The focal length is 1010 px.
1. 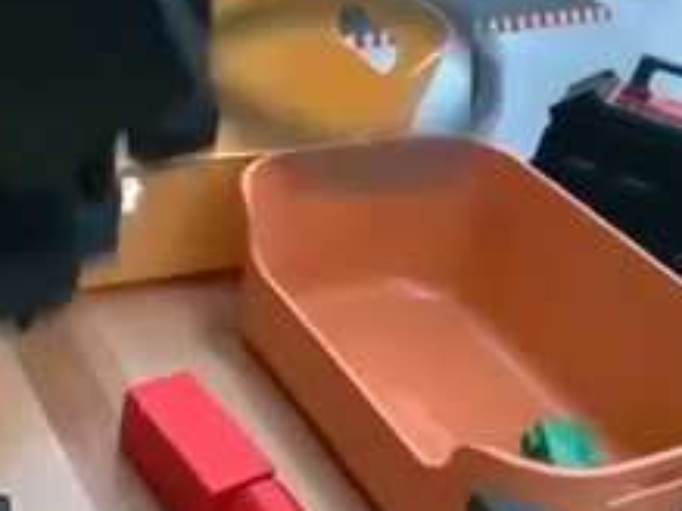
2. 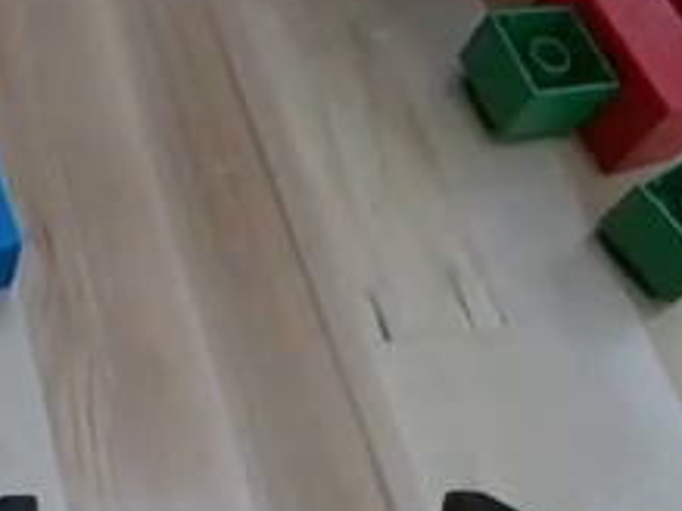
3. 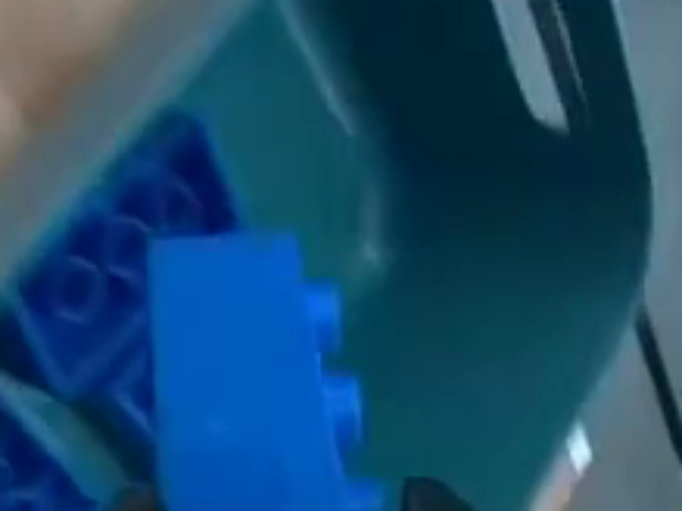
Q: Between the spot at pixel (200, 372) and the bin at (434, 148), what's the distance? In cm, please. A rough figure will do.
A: ~21 centimetres
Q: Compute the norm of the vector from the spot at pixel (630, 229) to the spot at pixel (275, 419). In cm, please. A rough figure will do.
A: ~21 centimetres
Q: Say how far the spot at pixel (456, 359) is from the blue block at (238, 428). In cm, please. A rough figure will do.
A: ~20 centimetres
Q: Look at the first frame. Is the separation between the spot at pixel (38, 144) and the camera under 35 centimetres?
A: yes
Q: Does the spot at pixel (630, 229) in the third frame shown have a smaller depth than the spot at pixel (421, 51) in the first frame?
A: yes
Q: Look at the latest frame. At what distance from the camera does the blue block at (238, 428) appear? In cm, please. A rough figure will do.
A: ~10 centimetres
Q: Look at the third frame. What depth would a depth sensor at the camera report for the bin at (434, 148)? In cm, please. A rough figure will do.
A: ~31 centimetres
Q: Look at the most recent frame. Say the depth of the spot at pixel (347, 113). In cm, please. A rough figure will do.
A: ~30 centimetres
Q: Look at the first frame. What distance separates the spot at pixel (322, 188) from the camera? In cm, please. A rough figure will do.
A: ~47 centimetres
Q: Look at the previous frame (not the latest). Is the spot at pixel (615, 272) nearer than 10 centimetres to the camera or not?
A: no
